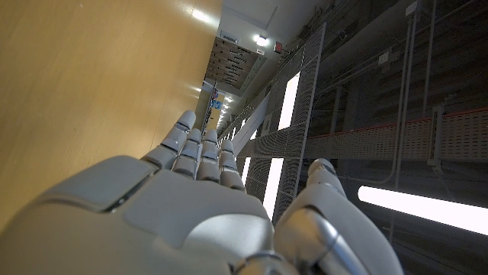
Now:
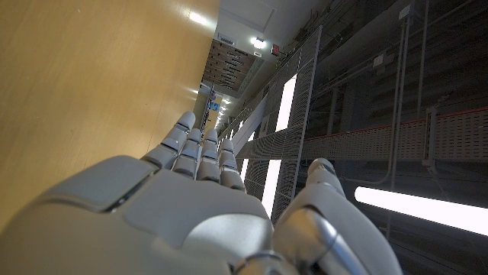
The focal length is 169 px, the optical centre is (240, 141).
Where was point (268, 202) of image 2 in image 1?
[270, 200]
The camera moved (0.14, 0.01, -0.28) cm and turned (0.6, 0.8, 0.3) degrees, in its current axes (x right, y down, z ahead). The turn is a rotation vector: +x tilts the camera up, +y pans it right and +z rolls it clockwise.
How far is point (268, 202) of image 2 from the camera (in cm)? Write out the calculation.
In image 1: (270, 200)
Lens distortion: small, but non-square pixels can throw off triangulation
Depth ≈ 230.8 cm
